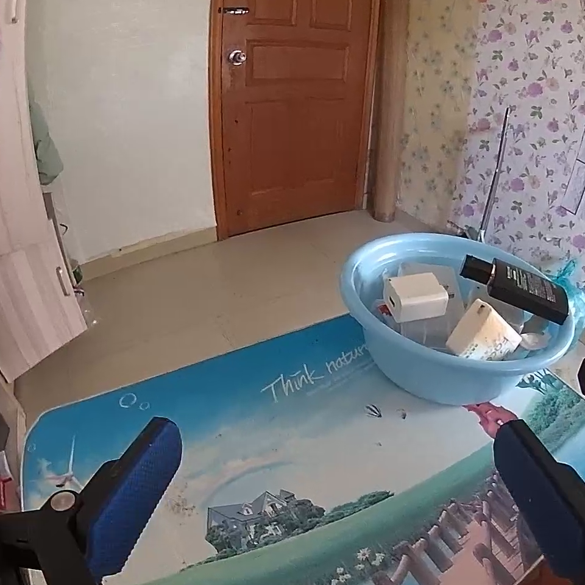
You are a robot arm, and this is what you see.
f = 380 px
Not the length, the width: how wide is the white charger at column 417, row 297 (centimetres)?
5.3
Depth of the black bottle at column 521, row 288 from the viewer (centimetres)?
33.3
